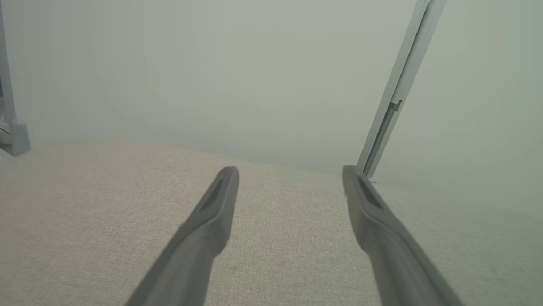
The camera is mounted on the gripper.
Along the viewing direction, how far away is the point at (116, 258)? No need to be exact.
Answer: 24 centimeters
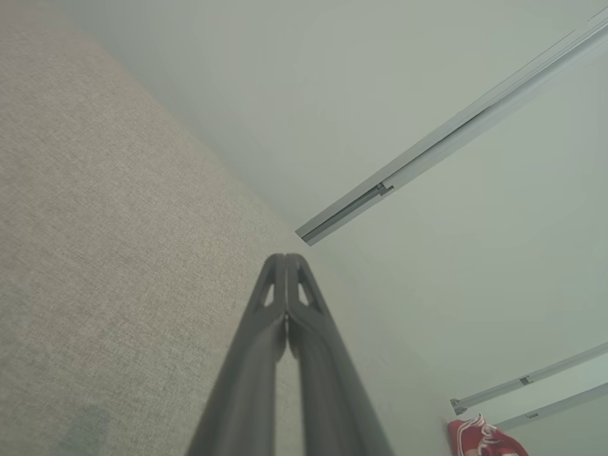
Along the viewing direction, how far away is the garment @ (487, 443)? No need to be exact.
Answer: 45 centimeters
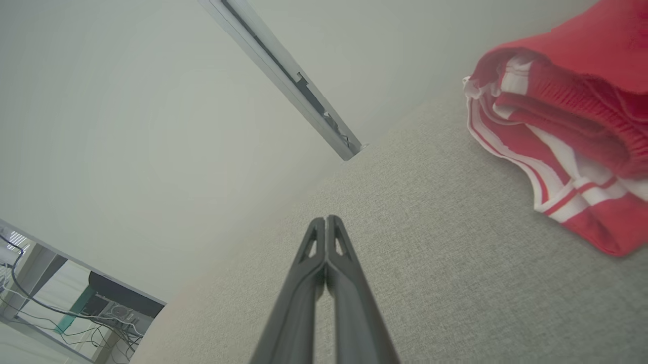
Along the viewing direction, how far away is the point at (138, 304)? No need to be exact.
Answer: 137 centimeters
